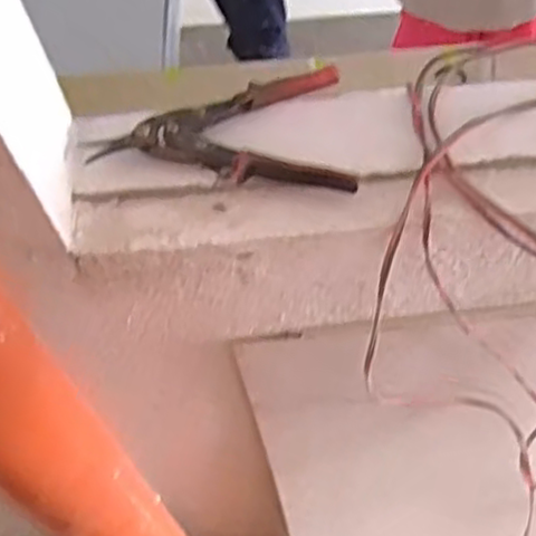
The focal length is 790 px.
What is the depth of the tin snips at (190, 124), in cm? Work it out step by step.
Endpoints: (81, 143), (358, 187)
Real size ~ 24.6 cm
Apparent size = sqrt((358 - 81)**2 + (187 - 143)**2) = 280 px
Depth = focal length * real size / apparent size = 790 * 24.6 / 280 = 69.4 cm
